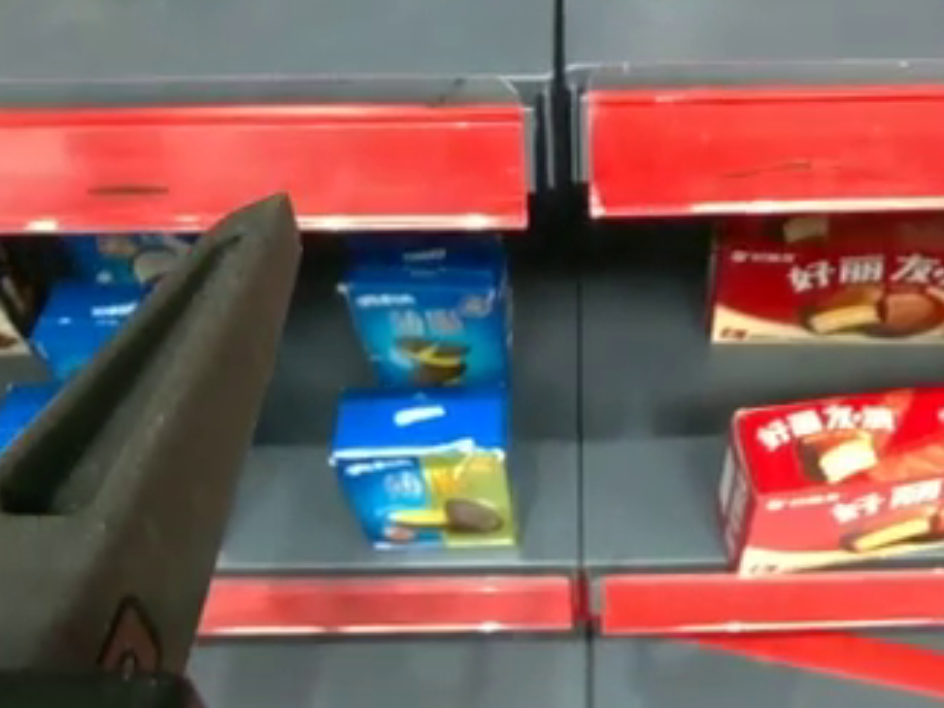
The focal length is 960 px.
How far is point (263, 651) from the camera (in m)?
0.838
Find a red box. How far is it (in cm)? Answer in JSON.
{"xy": [869, 476], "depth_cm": 51.2}
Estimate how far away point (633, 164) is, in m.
0.291
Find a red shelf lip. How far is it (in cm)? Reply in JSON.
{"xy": [388, 167], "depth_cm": 28.7}
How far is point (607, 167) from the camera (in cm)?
29.1
